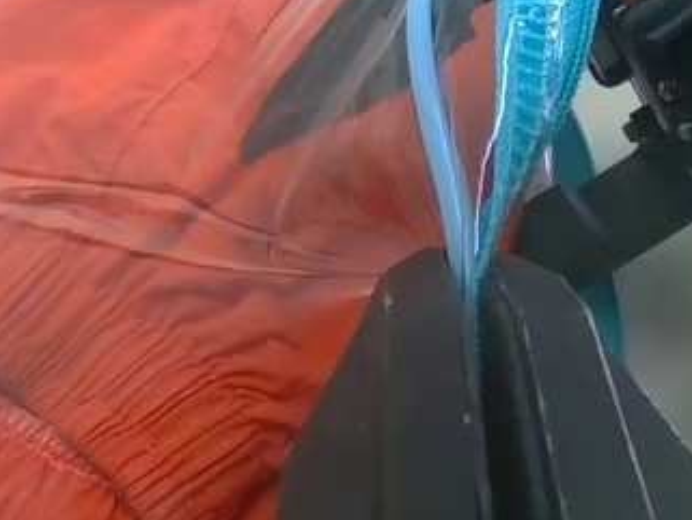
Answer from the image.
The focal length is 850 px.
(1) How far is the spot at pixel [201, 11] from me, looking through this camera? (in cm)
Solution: 18.6cm
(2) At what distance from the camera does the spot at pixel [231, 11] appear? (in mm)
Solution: 183mm
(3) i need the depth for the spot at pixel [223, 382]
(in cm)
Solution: 13.7cm
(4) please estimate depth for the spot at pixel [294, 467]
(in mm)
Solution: 65mm
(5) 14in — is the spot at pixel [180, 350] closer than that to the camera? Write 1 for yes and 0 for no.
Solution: 1
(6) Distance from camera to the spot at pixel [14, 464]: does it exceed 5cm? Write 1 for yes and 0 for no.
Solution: 1
